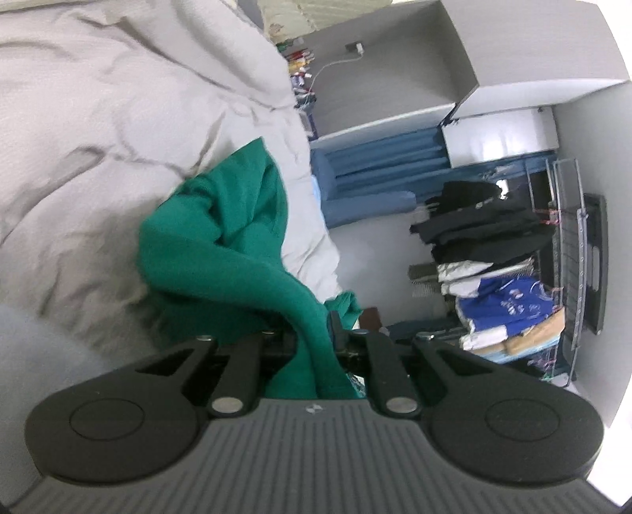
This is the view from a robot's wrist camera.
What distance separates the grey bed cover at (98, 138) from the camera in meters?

0.26

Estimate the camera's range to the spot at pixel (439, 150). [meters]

2.34

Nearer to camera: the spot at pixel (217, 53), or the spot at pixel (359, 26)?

spot at pixel (217, 53)

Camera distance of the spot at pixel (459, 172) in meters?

2.24

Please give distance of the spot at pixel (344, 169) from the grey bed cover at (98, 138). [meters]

2.49

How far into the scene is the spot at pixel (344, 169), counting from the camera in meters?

2.63

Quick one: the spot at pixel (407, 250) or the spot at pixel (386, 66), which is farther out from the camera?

spot at pixel (407, 250)

